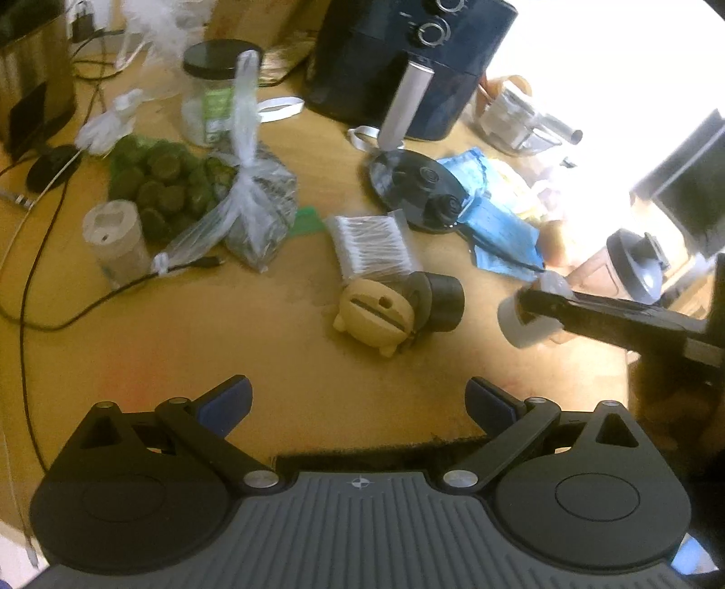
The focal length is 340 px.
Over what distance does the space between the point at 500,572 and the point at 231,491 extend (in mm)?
54

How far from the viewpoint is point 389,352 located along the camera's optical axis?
0.26 meters

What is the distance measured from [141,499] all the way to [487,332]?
0.30 meters

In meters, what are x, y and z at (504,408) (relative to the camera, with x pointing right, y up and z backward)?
(0.045, -0.034, -0.099)

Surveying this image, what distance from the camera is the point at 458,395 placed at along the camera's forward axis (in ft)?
0.88

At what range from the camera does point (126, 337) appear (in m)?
0.23

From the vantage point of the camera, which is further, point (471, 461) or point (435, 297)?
point (435, 297)

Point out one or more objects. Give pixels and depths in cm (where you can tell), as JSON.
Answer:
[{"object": "black roll", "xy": [444, 301], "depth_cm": 25.3}, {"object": "tub", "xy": [521, 329]}]

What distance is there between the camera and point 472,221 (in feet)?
1.12

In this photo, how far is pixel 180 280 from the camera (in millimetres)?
266

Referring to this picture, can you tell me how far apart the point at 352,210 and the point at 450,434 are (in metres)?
0.23

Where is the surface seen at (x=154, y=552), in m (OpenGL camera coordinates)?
(-0.033, -0.040, -0.034)

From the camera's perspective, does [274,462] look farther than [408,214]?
No

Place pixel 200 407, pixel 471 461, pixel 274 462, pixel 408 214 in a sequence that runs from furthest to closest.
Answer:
pixel 408 214 > pixel 274 462 > pixel 200 407 > pixel 471 461

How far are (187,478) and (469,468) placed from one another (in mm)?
59

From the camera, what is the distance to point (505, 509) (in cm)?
4.9

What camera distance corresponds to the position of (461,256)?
13.28 inches

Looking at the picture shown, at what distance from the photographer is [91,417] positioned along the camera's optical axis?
0.07m
